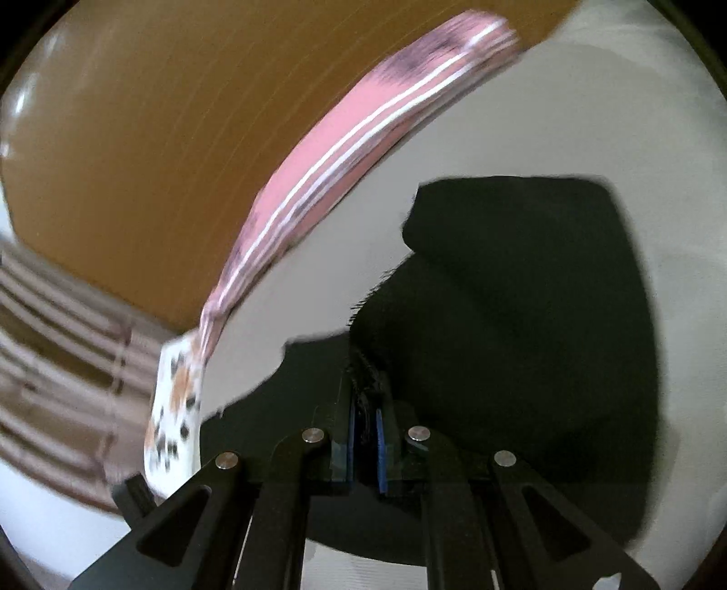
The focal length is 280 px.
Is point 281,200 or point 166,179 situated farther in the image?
point 166,179

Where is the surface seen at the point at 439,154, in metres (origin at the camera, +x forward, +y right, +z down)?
(0.307, 0.098, -0.195)

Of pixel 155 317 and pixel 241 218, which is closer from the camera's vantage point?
pixel 241 218

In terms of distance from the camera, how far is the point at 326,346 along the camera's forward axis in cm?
31.5

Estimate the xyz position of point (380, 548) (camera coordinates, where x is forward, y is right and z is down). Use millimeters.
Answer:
(159, 15, 187)

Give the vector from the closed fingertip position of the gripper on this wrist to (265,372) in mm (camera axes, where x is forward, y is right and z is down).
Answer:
(304, -160, 69)

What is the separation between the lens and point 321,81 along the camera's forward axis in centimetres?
40.8

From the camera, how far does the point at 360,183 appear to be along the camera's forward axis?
1.410 feet

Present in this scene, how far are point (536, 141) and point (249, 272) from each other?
57.1 centimetres

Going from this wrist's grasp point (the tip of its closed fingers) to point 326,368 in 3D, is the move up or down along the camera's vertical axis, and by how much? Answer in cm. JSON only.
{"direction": "down", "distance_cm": 2.7}

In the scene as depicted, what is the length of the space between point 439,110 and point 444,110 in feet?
0.033

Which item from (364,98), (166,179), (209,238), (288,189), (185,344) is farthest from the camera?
(185,344)

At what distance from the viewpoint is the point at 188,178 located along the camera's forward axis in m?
0.555

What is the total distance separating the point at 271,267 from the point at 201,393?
48.8 centimetres

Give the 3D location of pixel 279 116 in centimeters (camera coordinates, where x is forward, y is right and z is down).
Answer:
(46.8, -17.3, -40.1)

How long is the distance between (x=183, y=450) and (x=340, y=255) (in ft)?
2.374

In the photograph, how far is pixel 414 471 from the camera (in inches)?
2.45

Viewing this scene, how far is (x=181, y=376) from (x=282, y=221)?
67.9 centimetres

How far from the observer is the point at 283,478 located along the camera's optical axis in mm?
57

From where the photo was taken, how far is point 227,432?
14.15 inches

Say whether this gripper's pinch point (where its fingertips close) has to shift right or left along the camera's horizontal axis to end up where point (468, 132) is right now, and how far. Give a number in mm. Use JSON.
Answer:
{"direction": "right", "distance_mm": 131}

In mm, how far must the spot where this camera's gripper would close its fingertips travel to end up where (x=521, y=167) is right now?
237

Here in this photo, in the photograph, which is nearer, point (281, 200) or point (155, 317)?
point (281, 200)

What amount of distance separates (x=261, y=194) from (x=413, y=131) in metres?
0.316

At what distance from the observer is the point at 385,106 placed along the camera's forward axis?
0.333 m

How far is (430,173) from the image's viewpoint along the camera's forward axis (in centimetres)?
30.6

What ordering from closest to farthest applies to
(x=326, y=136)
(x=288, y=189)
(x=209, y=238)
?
(x=326, y=136) → (x=288, y=189) → (x=209, y=238)
